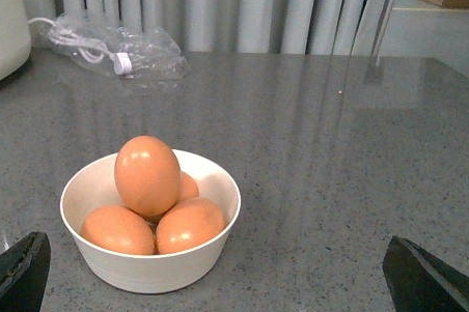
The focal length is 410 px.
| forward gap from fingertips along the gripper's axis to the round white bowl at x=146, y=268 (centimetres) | 9.7 |
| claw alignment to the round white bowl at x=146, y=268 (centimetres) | left 2.6; down 10.6 |
